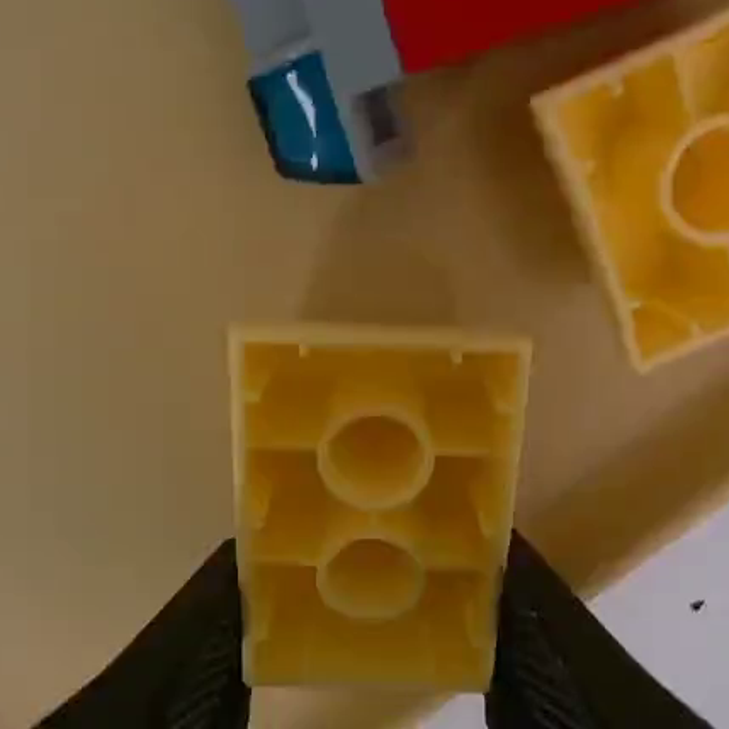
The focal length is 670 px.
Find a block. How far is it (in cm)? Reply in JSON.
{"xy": [378, 435], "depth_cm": 8.0}
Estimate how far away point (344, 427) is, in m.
0.079
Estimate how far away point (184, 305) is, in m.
0.095
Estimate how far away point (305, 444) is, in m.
0.075
